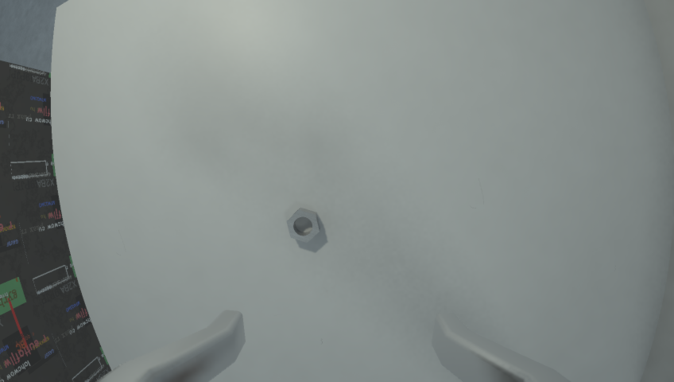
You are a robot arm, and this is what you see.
| the nut at [301, 234] → pixel [326, 54] length | 16.1 centimeters |
| the nut at [301, 234] observed depth | 27.9 centimeters |
| pixel [277, 157] camera distance | 28.1 centimeters |
